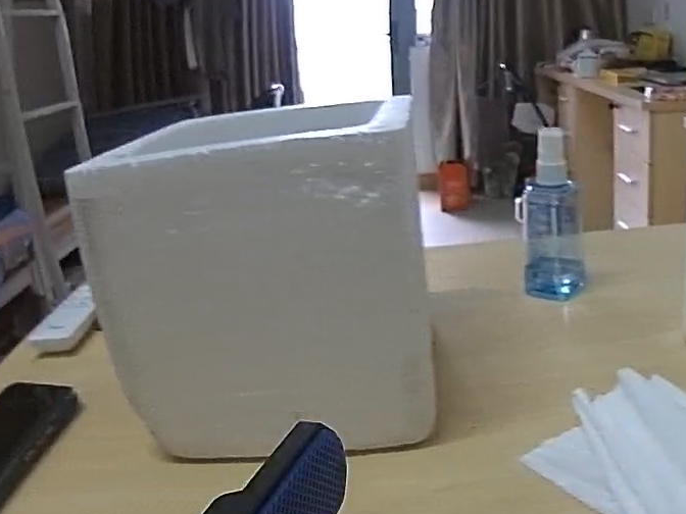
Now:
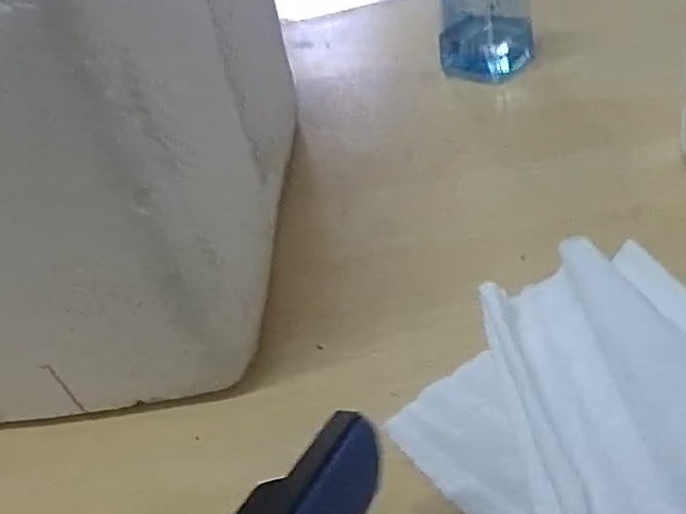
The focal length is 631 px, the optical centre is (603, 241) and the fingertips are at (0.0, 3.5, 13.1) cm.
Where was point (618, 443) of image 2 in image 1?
[655, 459]
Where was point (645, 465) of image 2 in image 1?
[671, 467]
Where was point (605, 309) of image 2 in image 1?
[646, 402]
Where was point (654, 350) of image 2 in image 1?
[675, 419]
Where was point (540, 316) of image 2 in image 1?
[607, 408]
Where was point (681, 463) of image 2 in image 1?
out of view
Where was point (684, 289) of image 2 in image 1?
out of view
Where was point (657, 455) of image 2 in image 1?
[677, 462]
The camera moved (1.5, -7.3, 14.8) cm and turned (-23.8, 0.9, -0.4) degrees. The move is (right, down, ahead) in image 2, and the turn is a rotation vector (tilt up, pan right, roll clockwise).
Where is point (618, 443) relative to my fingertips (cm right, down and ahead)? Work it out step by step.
In image 1: (655, 459)
Lens distortion: small
Without the rotation = (655, 459) rotated by (23.8, -0.9, 0.4) degrees = (642, 189)
Disparity in y = 189 - 443 = -254 px
Pixels from centre = 189 - 241 = -52 px
Depth = (focal length · move down - pixels from centre · move ahead) / disparity = (631 · (-7.3) - (-52) · 14.8) / (-254) = (-4606.3 - (-769.6)) / (-254) = -3836.7 / (-254) = 15.1 cm
Right of the camera ≈ 0.4 cm
Down from the camera ≈ 5.0 cm
Offset = (right, down, depth) - fingertips = (0.4, 5.0, 15.1) - (0.0, 3.5, 13.1) = (0.4, 1.5, 2.0) cm
Is that point where the fingertips would close? no
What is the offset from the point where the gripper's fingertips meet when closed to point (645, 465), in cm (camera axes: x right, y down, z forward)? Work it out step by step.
In image 1: (671, 467)
Lens distortion: small
Without the rotation = (671, 467) rotated by (23.8, -0.9, 0.4) degrees = (657, 196)
Disparity in y = 196 - 465 = -269 px
Pixels from centre = 196 - 241 = -45 px
Depth = (focal length · move down - pixels from centre · move ahead) / disparity = (631 · (-7.3) - (-45) · 14.8) / (-269) = (-4606.3 - (-666)) / (-269) = -3940.3 / (-269) = 14.6 cm
Right of the camera ≈ 1.0 cm
Down from the camera ≈ 5.4 cm
Offset = (right, down, depth) - fingertips = (1.0, 5.4, 14.6) - (0.0, 3.5, 13.1) = (1.0, 1.9, 1.5) cm
Is that point where the fingertips would close? no
